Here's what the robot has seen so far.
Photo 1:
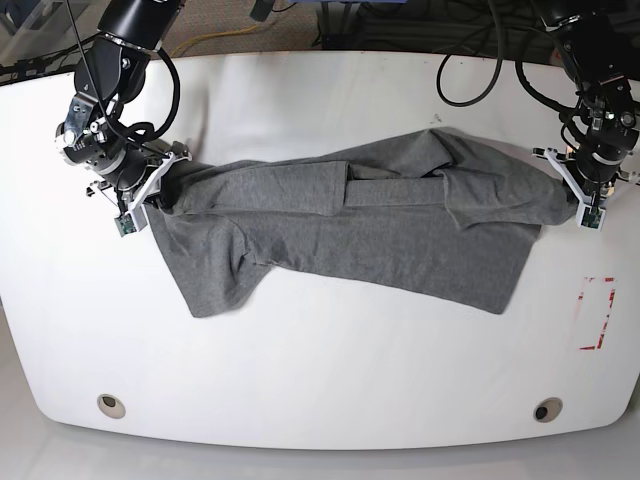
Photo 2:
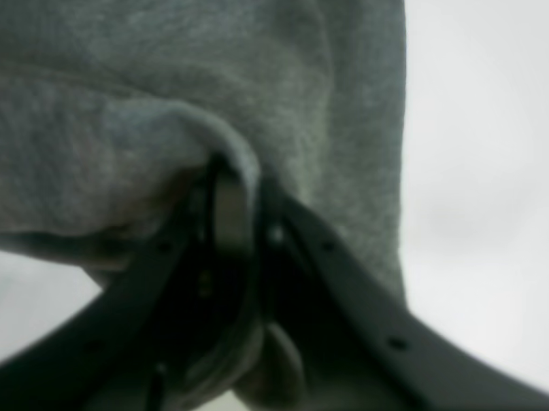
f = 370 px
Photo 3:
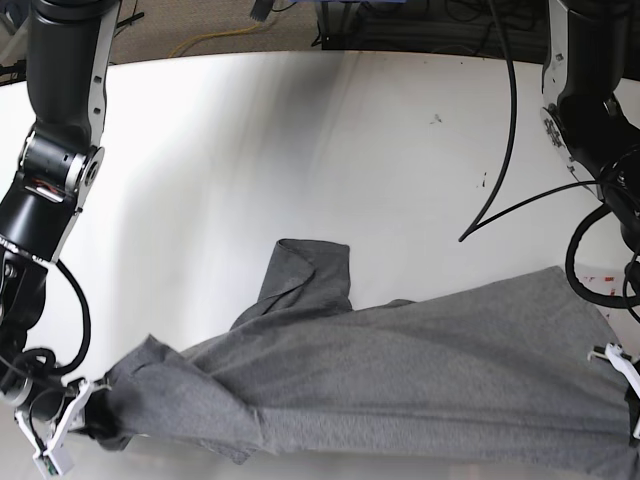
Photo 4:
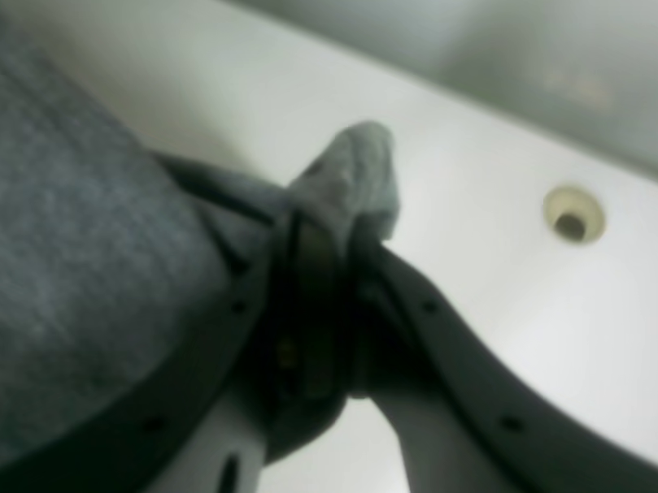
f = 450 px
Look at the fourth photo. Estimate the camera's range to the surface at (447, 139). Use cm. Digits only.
49.8
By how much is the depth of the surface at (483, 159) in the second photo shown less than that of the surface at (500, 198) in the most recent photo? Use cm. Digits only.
26.1
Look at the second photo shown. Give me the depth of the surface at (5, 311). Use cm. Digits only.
17.2
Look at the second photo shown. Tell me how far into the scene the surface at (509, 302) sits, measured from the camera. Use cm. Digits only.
21.7
